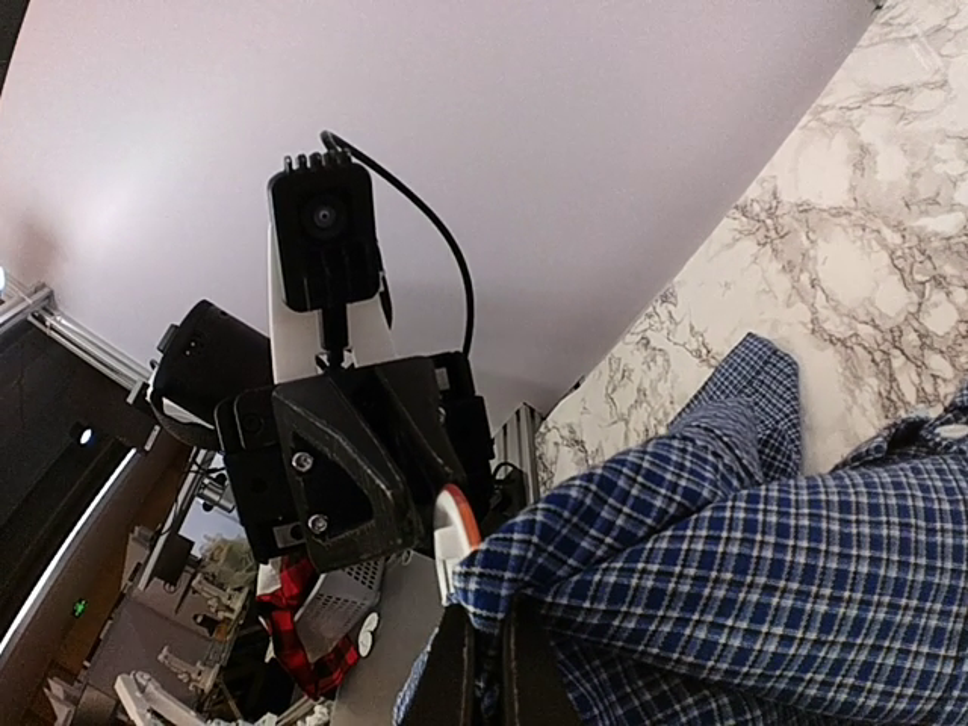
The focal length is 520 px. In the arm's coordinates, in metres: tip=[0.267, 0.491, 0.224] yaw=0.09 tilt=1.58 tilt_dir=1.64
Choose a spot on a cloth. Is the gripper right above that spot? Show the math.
Cloth: pixel (714, 586)
Where the gripper would land: (865, 723)
Error right in the image ~ 0.035 m (as if seen from straight overhead; perspective puts the point's pixel left of the landing spot)
Error up in the image ~ -0.003 m
Image right, in the arm's axes = (cos(yaw), sin(yaw)) = (cos(0.09), sin(0.09)) = (0.996, 0.090)
Image up, in the arm's axes = (-sin(yaw), cos(yaw)) = (-0.090, 0.996)
Move = error right * image right + error up * image up = 0.035 * (0.996, 0.090) + (-0.003) * (-0.090, 0.996) = (0.035, 0.000) m
Goal = tip + move = (0.267, 0.491) + (0.035, 0.000) = (0.302, 0.491) m
Length of the move = sqrt(0.035**2 + 0.000**2) = 0.035 m
Lined up (within 0.02 m)? 0.035 >= 0.02, so no
